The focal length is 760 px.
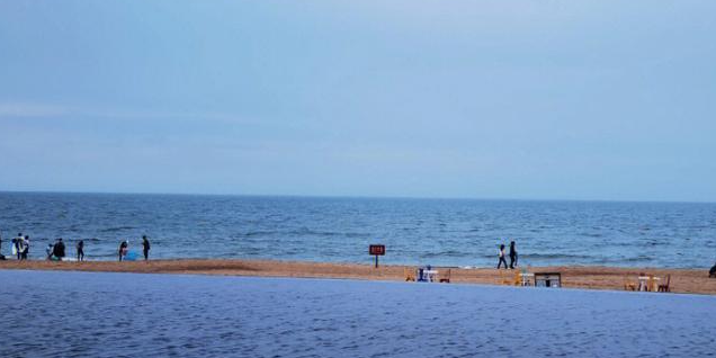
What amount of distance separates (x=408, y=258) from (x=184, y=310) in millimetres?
44218

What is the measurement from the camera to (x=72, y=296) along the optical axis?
3335 cm

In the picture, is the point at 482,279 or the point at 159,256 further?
the point at 159,256

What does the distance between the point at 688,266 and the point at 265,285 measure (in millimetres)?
43706

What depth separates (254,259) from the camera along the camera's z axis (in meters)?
62.0

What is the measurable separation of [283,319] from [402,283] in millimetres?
16272

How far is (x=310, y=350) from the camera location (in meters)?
20.7

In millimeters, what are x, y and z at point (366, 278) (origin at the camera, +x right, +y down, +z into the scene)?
(520, 5853, 44734)

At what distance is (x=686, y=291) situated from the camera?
1555 inches

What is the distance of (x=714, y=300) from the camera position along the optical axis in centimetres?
3521

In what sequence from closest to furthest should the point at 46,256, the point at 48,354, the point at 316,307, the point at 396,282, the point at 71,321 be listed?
the point at 48,354
the point at 71,321
the point at 316,307
the point at 396,282
the point at 46,256

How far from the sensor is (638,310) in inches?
1215

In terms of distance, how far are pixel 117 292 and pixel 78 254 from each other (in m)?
22.9

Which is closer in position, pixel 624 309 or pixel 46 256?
pixel 624 309

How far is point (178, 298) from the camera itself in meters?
33.3

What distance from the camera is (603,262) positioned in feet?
227

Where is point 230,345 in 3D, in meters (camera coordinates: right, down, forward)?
(-3.53, 4.62, 21.41)

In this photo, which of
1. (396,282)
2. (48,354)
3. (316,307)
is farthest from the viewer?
(396,282)

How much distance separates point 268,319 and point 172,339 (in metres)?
5.02

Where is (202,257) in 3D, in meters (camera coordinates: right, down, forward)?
(-13.89, 7.04, 69.39)

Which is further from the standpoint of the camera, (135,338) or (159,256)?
(159,256)

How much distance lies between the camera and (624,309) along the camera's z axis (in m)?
31.2

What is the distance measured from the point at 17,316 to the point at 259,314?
803 cm
